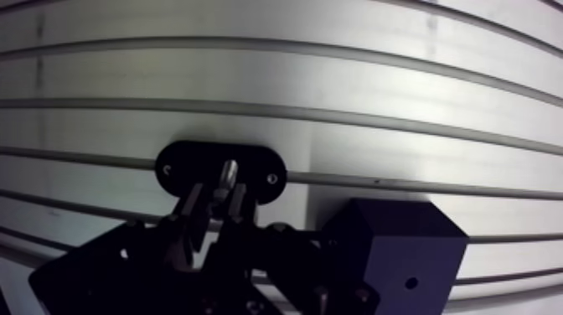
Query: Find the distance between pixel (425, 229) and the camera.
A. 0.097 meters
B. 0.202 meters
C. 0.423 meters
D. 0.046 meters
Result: B
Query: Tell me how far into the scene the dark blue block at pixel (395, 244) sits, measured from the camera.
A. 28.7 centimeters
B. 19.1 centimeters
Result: B
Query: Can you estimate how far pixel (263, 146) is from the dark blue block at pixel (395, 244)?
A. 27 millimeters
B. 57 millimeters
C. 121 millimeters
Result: C
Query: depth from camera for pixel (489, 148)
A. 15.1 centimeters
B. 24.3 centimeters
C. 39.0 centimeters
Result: B
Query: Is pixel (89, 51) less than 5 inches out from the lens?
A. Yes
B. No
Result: B
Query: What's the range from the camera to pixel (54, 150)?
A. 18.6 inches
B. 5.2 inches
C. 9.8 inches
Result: C
